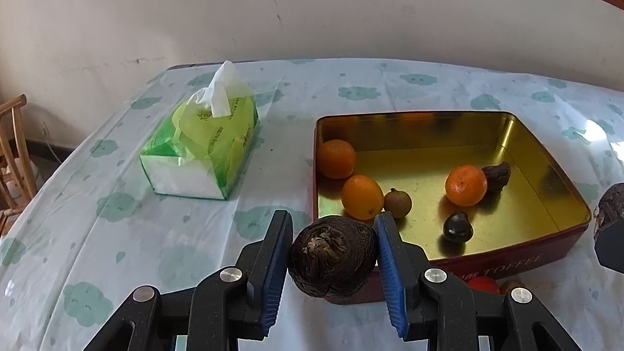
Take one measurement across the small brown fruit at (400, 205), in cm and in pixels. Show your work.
Actual size ~ 2.6 cm
Opposite edges: (386, 193), (409, 212)
Size in pixels = sqrt((409 - 386)**2 + (212 - 193)**2) = 30 px
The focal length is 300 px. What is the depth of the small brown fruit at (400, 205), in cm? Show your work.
Depth = focal length * actual size / size in pixels = 300 * 2.6 / 30 = 26.0 cm
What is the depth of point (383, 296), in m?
0.184
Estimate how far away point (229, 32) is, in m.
0.701
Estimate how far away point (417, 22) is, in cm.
61.8
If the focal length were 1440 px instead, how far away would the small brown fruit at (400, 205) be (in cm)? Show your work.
Depth = focal length * actual size / size in pixels = 1440 * 2.6 / 30 = 124.8 cm
